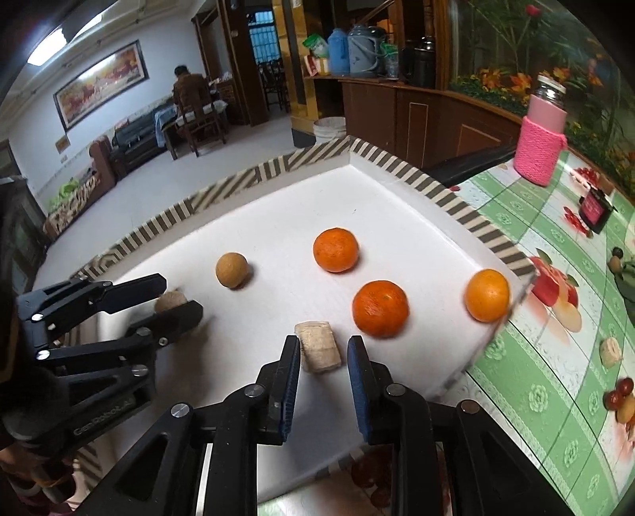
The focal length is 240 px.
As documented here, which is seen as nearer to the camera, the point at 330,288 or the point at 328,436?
the point at 328,436

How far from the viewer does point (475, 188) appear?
243 millimetres

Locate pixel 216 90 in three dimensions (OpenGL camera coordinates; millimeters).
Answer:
(-1456, 2718, -2443)

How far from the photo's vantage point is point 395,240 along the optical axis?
0.18 meters

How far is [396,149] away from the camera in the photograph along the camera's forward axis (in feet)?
3.99

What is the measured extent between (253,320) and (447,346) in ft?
0.41

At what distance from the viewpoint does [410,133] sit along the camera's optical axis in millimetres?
1109

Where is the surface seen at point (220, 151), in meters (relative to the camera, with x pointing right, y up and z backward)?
(-1.132, 1.504, -2.363)

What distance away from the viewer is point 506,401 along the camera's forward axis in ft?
0.36

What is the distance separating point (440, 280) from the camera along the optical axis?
0.529 feet

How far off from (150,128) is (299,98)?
3.13m

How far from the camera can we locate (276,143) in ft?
7.41

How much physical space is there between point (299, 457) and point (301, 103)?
2.21m

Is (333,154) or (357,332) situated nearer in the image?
(357,332)

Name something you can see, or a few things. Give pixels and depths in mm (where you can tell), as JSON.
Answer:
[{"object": "smooth tan ball", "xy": [231, 270], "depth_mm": 157}, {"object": "pink sleeved bottle", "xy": [542, 135]}, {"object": "oranges", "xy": [335, 249], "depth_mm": 156}, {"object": "pale beige chunk", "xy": [318, 346], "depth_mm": 120}, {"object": "green fruit-patterned tablecloth", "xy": [556, 318]}]

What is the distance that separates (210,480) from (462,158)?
0.42 m

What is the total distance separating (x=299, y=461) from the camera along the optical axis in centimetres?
10.3

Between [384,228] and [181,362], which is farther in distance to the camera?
[384,228]
